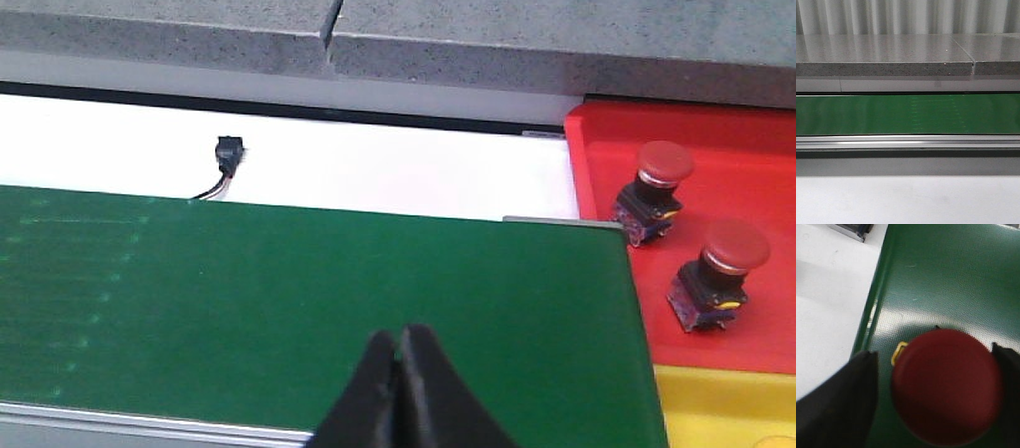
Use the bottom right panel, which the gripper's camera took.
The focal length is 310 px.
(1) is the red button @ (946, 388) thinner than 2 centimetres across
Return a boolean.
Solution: false
